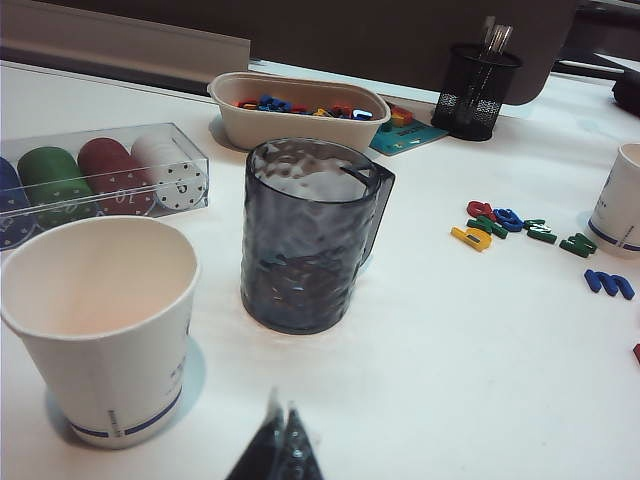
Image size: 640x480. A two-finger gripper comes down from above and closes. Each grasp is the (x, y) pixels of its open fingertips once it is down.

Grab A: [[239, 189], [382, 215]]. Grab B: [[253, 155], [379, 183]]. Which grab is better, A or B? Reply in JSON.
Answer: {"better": "A", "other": "slips"}

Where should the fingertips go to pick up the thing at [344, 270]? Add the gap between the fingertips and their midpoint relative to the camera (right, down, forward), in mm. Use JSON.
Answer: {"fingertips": [[233, 199], [384, 223]], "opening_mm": 90, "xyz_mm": [-10, -16, 269]}

